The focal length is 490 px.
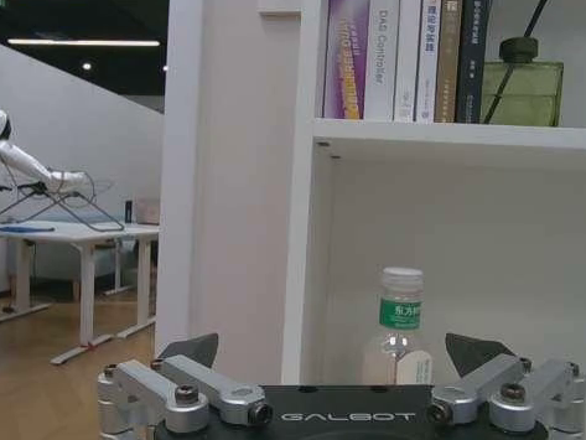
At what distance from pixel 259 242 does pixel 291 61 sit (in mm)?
271

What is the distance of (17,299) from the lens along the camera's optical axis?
12.337 ft

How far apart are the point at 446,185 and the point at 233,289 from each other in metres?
0.349

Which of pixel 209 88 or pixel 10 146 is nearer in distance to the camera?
pixel 209 88

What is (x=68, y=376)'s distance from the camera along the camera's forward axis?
2.639 metres

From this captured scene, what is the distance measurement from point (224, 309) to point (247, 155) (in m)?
0.237

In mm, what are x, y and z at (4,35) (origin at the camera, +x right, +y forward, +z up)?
(-3664, 6311, 2345)

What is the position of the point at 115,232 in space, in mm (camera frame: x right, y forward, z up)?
(-1201, 3337, -85)

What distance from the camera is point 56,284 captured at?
465.7cm

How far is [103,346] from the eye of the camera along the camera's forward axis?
124.55 inches

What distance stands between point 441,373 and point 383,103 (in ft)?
1.304

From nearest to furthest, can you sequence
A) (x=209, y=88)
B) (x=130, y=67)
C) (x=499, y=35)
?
(x=499, y=35), (x=209, y=88), (x=130, y=67)

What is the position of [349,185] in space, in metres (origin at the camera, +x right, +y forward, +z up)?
(0.081, 0.696, 0.049)

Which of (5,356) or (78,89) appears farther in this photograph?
(78,89)

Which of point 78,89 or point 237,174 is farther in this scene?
point 78,89

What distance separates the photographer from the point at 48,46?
6.352 meters

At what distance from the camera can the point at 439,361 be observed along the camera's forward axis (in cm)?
68.0

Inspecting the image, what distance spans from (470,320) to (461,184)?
0.628 feet

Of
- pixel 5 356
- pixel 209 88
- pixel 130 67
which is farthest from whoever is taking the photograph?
pixel 130 67

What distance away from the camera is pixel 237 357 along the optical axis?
2.454ft

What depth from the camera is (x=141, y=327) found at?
3630 mm

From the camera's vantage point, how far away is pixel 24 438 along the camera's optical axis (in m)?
1.969

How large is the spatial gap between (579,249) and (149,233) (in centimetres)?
338.5
